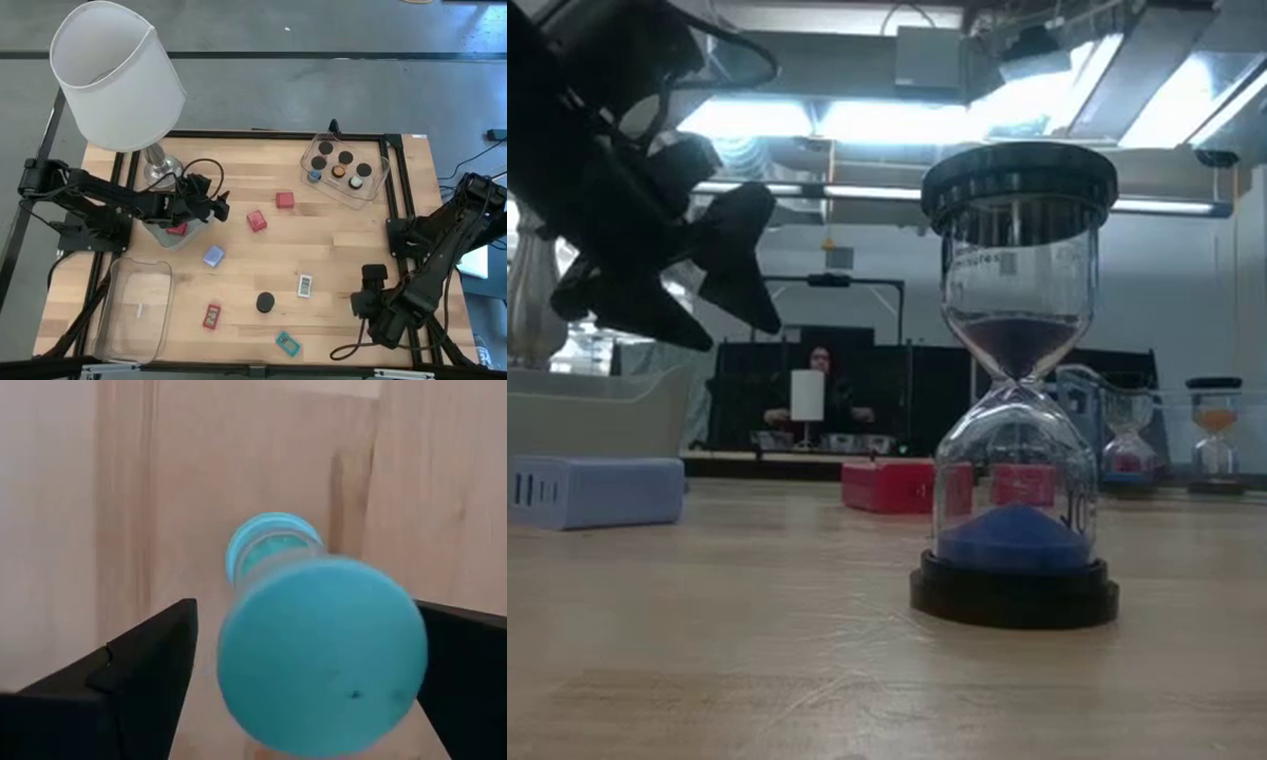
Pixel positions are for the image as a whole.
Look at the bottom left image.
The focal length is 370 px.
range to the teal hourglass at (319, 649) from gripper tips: 4.2 centimeters
